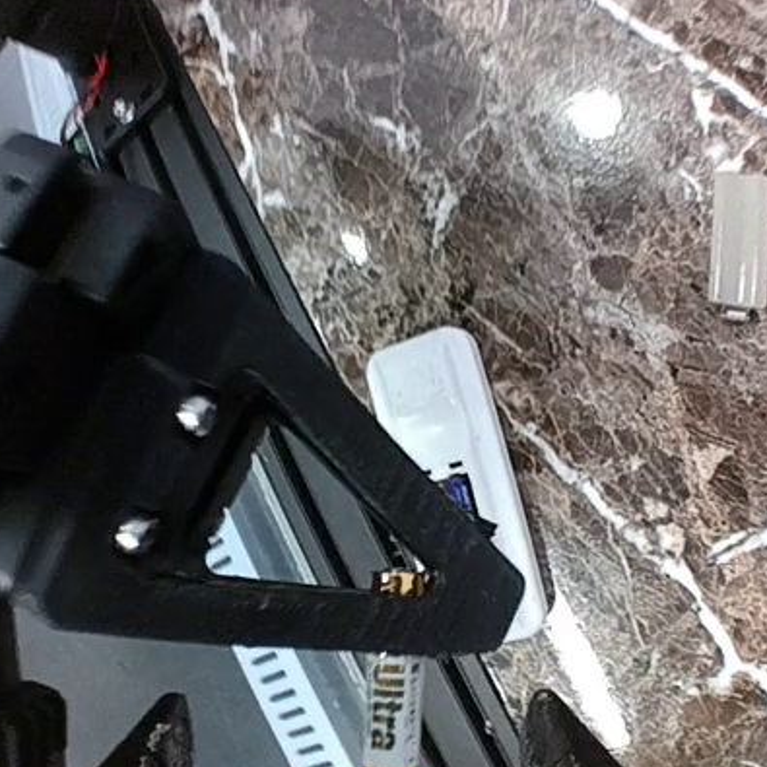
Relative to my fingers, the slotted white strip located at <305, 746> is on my left.
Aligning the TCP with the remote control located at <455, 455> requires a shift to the right.
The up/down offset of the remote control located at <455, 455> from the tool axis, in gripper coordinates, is 4.9 cm down.
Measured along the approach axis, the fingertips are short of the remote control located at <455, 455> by 16.3 cm.
